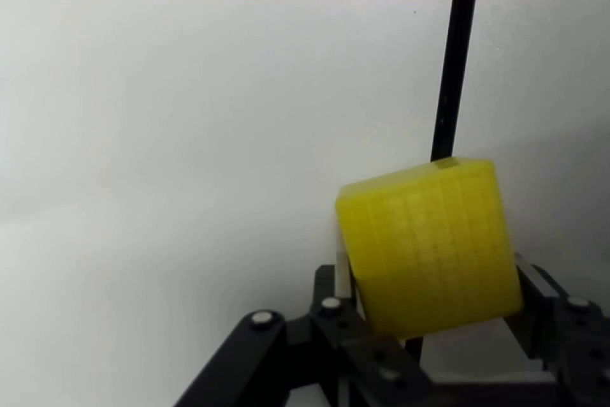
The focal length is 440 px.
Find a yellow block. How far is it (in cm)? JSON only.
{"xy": [421, 215], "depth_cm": 13.9}
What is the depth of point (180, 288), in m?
0.207
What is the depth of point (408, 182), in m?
0.139
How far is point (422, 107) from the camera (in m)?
0.182
